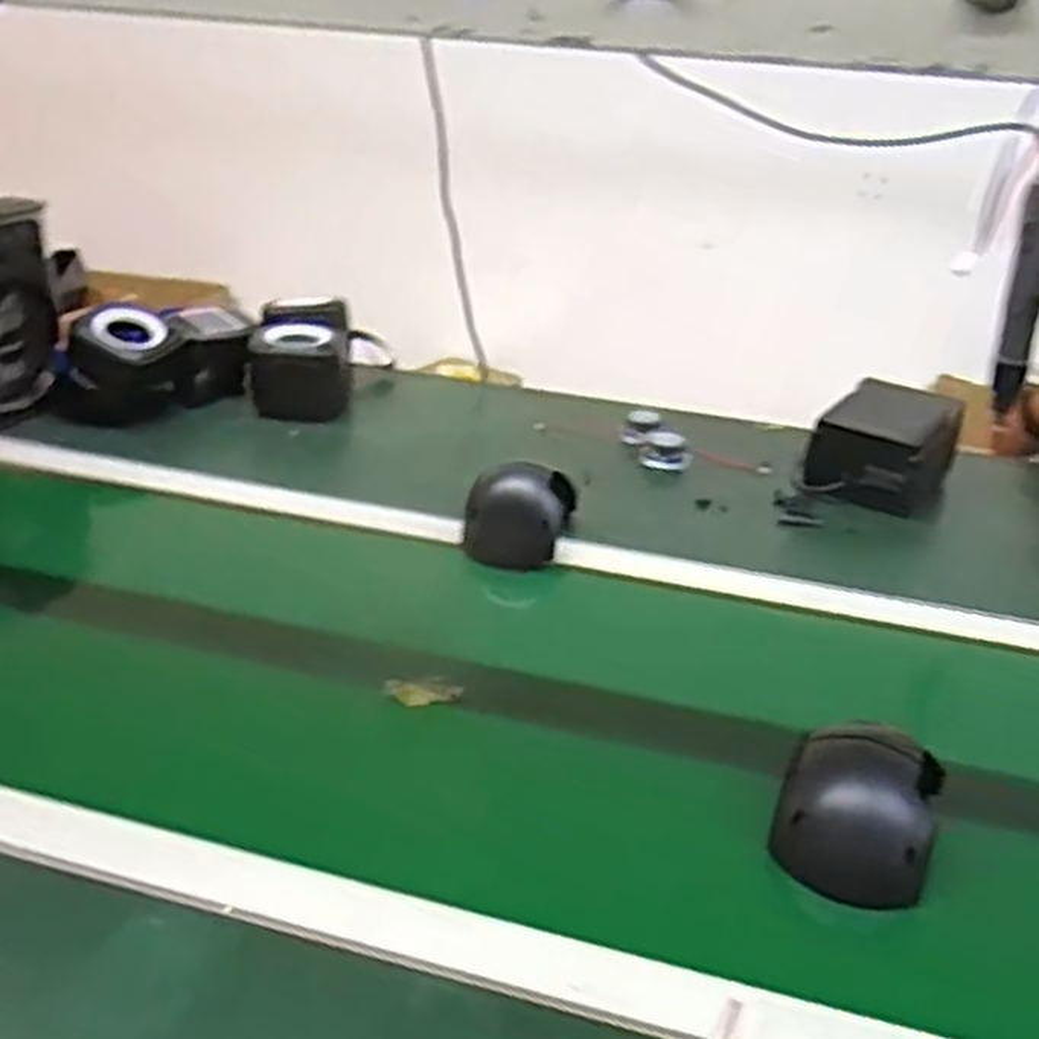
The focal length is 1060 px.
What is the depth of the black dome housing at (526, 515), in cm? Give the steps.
Opposite edges: (464, 508), (576, 508)
True span ≈ 10.3 cm
Span in pixels = 576 − 464 = 112 px
Depth = focal length × true span / span in pixels = 1060 × 10.3 / 112 = 97.5 cm
